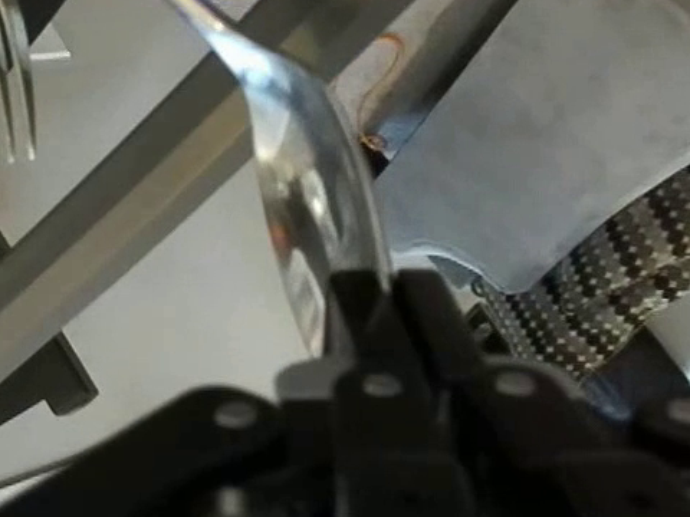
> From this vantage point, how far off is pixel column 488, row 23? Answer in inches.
The camera is 90.1 in from pixel column 488, row 23.
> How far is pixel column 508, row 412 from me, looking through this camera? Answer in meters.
Around 0.126 m.
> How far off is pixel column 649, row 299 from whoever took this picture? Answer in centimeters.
Approximately 222.4 cm.
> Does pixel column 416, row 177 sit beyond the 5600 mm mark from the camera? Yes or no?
No
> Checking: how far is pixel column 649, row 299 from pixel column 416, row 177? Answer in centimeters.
Best guess: 57.7 cm.
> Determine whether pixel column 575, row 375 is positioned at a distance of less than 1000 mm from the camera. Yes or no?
No
